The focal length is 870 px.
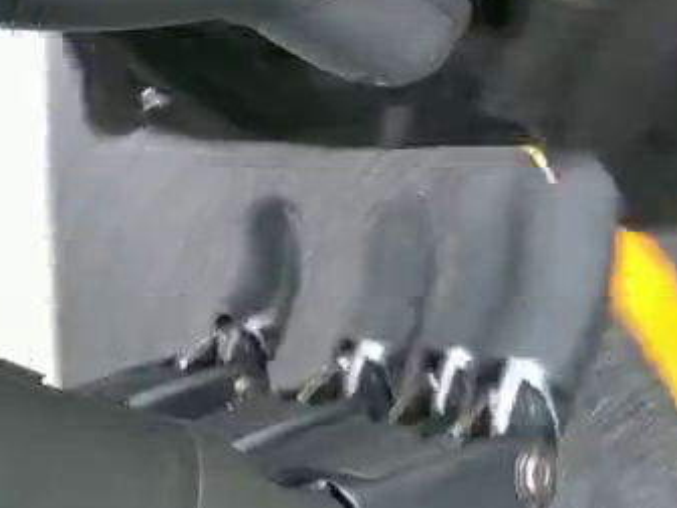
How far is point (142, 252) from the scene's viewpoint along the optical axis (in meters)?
1.622

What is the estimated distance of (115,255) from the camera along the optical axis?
66.43 inches

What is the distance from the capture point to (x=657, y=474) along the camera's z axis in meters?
0.834

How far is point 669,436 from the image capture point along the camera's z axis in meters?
0.839
